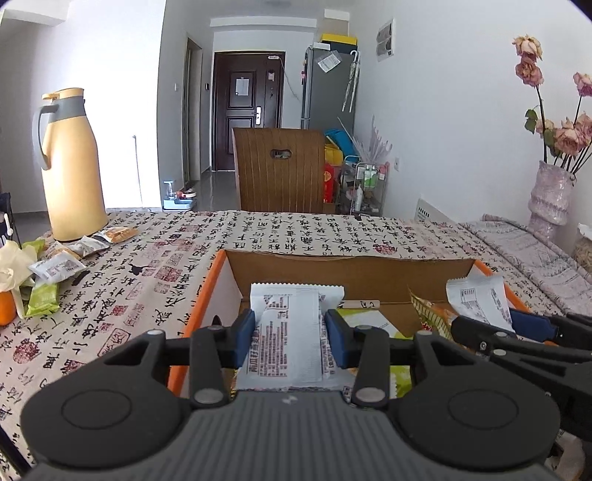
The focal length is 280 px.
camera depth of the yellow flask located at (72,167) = 0.389 m
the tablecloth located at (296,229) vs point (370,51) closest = the tablecloth located at (296,229)
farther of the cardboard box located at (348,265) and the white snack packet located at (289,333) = the cardboard box
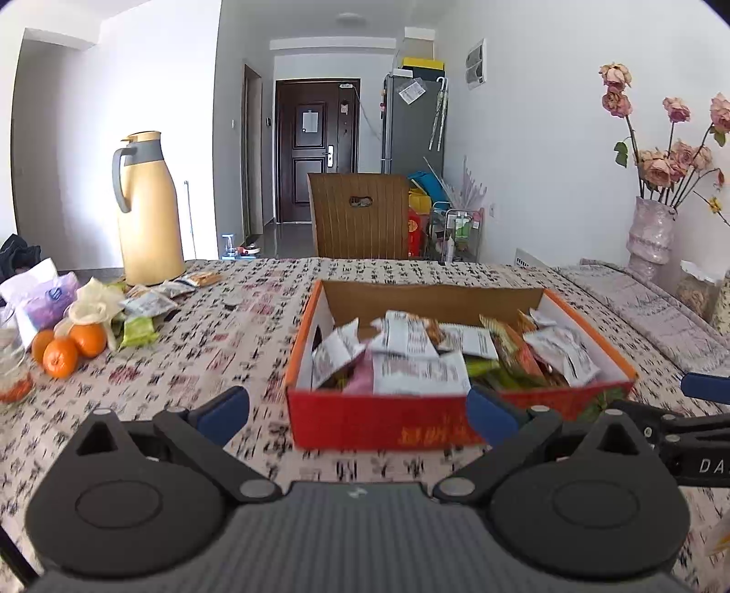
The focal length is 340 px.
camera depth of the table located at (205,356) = 0.388 m
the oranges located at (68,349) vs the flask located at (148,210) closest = the oranges
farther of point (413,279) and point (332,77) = point (332,77)
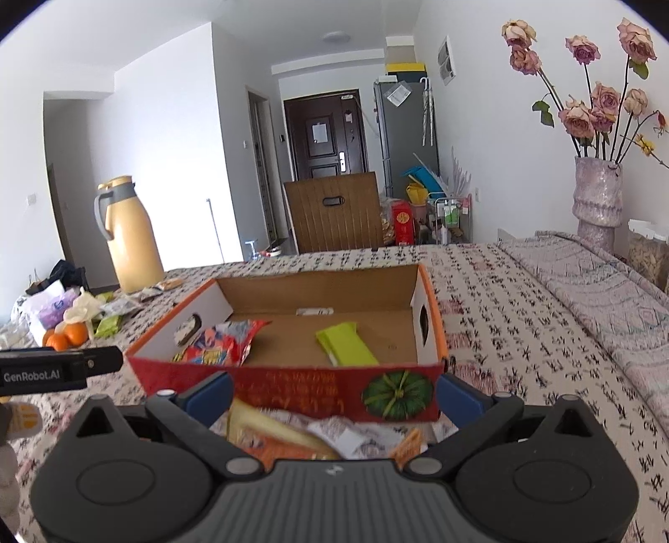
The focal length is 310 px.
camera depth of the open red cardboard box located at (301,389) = 0.249 m
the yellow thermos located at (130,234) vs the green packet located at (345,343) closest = the green packet
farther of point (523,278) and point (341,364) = point (523,278)
